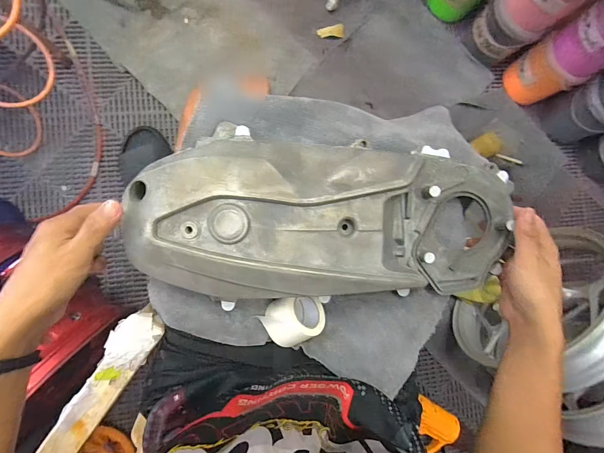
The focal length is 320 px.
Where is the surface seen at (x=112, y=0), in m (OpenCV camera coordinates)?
(-0.479, -0.571, 0.816)

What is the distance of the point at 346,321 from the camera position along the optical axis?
0.415 m

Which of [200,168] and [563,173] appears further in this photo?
[563,173]

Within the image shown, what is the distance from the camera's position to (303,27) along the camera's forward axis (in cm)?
90.8

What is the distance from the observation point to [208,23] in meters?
0.843

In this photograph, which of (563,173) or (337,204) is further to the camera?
(563,173)

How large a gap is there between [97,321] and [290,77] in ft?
2.403

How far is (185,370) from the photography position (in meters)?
0.377

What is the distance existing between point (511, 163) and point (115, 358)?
3.320ft

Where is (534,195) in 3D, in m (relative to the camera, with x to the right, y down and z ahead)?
(0.728, -0.097, 1.010)

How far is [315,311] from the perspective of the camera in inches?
16.12

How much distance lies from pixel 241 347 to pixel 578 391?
2.361 feet

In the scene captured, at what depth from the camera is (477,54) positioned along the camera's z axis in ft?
3.072

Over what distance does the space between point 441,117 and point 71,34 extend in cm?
90.0

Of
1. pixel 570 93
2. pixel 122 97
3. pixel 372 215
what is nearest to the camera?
pixel 372 215

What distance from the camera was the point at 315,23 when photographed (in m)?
0.910

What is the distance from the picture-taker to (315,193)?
0.317 meters

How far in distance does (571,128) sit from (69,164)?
4.403 feet

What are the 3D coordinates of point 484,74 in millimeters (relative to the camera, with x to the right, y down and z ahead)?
(540, -449, 956)

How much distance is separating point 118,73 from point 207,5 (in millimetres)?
291

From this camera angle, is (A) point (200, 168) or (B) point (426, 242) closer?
(A) point (200, 168)

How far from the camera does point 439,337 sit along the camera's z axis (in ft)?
2.948

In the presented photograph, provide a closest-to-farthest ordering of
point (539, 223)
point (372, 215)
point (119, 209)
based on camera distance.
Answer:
1. point (119, 209)
2. point (372, 215)
3. point (539, 223)
